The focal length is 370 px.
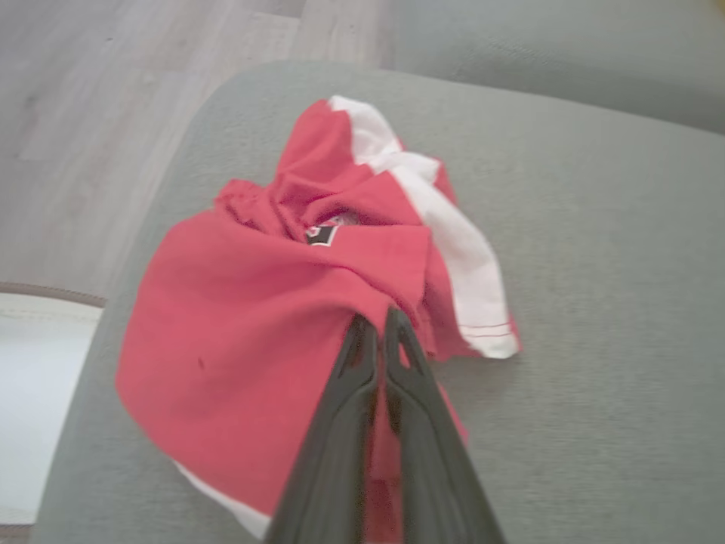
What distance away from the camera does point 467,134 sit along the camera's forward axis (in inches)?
11.80

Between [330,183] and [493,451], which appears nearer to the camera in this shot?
[493,451]

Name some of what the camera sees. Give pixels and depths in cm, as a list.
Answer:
- crumpled red-and-white garment [236,341]: 13.1 cm
- grey cushion [651,301]: 22.5 cm

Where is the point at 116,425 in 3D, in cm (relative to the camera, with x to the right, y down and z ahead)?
(-12.2, 7.6, 18.1)

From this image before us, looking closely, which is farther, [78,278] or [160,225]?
[78,278]

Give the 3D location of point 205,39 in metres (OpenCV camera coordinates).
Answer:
(-0.402, -0.598, 0.972)

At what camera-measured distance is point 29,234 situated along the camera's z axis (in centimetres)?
64.4

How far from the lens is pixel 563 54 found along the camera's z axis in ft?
1.52

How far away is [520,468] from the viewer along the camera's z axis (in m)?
0.17

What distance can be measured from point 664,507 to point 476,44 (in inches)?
20.69

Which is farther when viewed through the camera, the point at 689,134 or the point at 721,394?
the point at 689,134

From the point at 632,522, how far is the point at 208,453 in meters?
0.20

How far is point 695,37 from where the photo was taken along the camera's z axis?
0.50m

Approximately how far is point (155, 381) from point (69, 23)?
1.24 metres

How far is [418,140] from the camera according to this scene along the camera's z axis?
289mm

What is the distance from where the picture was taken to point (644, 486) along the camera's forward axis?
17.3 cm

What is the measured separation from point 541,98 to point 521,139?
82 millimetres

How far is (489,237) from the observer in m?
0.24
